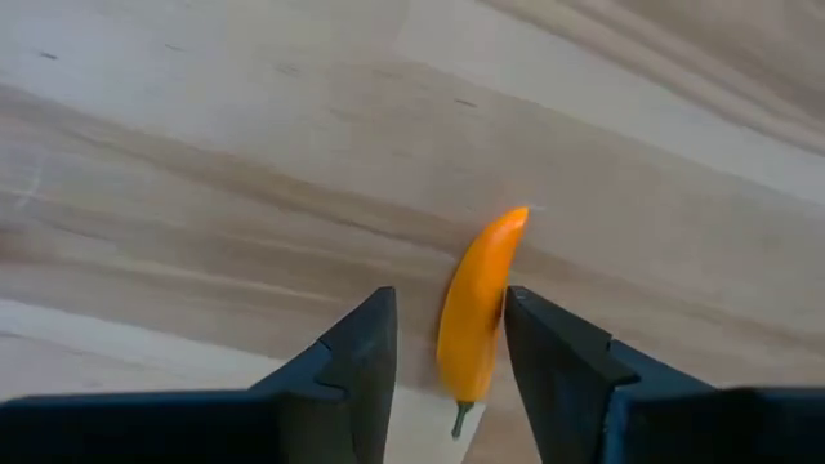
1. For a straight-on approach to the orange pepper, what lateral and vertical repositioning does the gripper need first? I need it in centimeters.
0.3 centimetres to the right, then 0.3 centimetres down
